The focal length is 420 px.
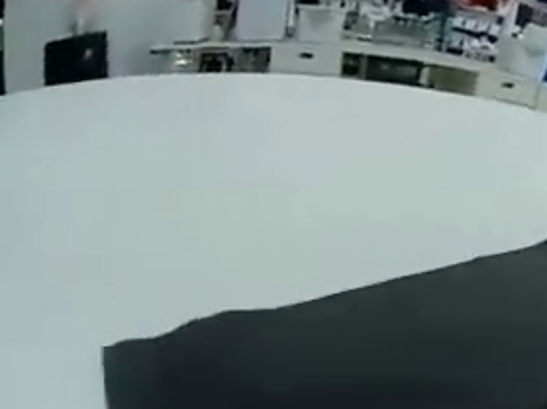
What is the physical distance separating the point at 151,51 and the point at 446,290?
2.631m

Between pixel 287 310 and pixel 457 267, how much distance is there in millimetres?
122

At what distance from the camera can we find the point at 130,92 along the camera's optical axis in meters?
0.865

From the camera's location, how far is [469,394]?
0.159 meters

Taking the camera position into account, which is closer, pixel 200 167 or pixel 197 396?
pixel 197 396

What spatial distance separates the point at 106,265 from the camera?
0.270 metres

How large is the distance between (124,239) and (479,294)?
25.4 centimetres

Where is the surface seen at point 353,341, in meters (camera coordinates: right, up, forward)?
(0.039, -0.069, 0.199)

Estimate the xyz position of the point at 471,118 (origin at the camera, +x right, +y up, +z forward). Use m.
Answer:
(0.362, 0.175, 0.707)

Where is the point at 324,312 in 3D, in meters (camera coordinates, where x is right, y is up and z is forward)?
(0.027, -0.059, 0.220)

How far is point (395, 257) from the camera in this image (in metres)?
0.271

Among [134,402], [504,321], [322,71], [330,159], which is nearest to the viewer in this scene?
[134,402]

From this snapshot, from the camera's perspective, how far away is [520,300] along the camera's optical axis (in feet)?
0.721

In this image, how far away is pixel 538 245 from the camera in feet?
0.918

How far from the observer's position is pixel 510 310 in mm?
211

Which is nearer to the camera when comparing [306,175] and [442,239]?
[442,239]

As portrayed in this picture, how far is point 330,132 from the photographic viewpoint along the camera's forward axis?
1.795ft

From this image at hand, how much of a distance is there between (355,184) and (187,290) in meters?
0.204

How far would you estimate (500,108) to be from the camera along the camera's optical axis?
86.8cm

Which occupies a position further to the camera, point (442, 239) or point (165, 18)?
point (165, 18)

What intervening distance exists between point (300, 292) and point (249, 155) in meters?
0.246

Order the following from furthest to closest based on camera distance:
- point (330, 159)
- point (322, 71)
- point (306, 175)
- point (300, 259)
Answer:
1. point (322, 71)
2. point (330, 159)
3. point (306, 175)
4. point (300, 259)

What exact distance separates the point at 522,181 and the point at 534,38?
233.2cm
